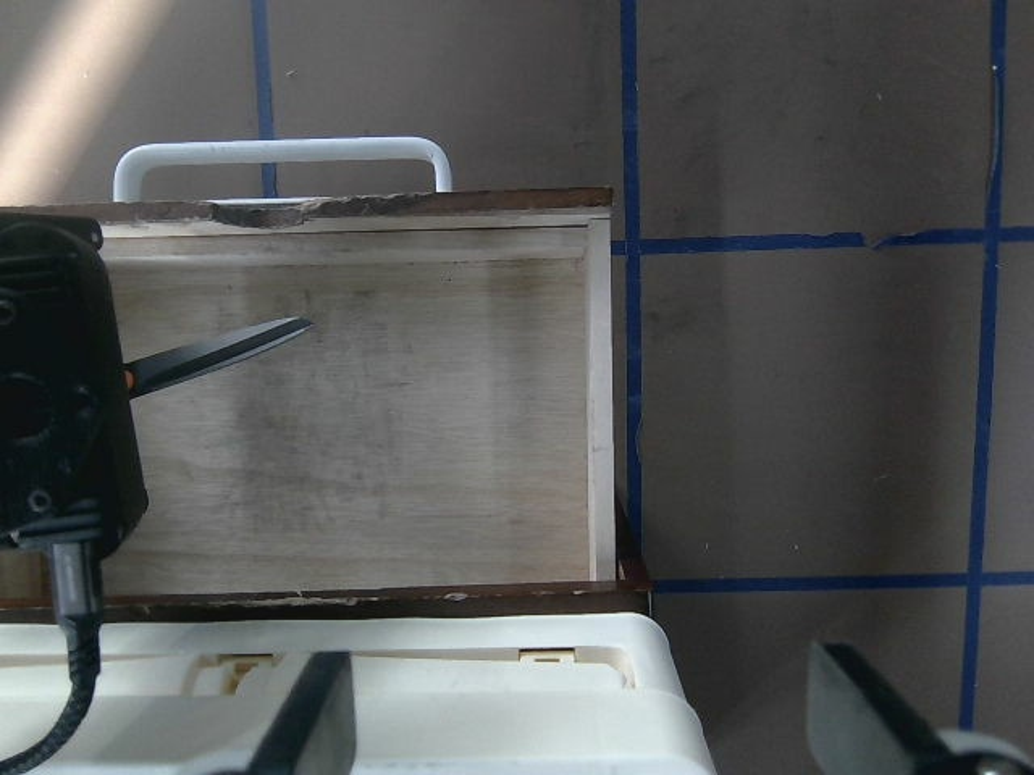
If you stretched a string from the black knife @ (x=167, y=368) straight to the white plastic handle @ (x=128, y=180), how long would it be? approximately 14.6 centimeters
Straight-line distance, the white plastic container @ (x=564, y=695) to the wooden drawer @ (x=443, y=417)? approximately 17.7 centimeters
